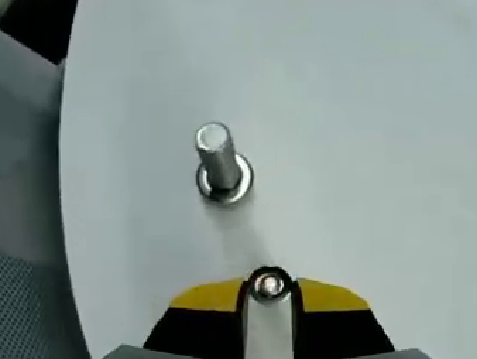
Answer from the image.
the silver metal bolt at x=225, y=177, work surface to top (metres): 0.07
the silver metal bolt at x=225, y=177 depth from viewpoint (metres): 0.17
